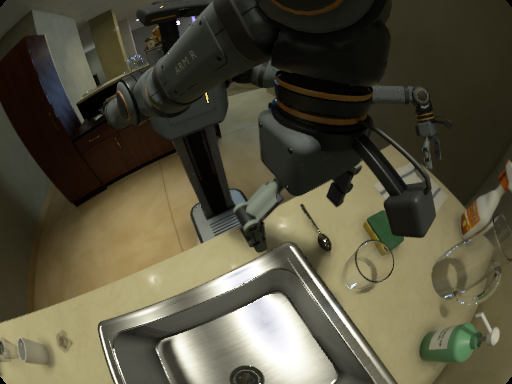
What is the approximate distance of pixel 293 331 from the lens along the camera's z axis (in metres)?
0.40

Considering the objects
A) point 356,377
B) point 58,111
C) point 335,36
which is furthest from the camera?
point 58,111

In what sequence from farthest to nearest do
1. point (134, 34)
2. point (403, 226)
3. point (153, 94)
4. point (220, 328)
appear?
point (134, 34), point (220, 328), point (153, 94), point (403, 226)

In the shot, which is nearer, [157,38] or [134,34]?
[157,38]

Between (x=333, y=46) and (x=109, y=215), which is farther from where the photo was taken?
(x=109, y=215)

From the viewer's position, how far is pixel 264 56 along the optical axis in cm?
9.6

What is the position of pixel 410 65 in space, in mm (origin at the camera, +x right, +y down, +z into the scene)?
(1258, -1030, 932)

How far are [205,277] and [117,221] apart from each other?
1.77m

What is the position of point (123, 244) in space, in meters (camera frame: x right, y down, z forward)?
(-1.208, 0.478, 1.395)

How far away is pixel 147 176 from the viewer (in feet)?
6.37

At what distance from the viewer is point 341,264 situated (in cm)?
35.5

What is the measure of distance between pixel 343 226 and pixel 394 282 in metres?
0.19

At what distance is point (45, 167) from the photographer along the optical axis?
117.0cm

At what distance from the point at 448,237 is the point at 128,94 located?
814 mm

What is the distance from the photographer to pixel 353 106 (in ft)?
0.27

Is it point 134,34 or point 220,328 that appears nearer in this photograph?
point 220,328

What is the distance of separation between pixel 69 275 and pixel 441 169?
3686 mm

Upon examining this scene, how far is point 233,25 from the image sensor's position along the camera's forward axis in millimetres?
78

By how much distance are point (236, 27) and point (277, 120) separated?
2.48 inches

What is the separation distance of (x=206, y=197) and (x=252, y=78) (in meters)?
0.73

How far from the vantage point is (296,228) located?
42.2 centimetres

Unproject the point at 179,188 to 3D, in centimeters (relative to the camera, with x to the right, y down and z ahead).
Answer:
(-75.7, -3.5, 177.8)

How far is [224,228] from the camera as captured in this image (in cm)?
118.4
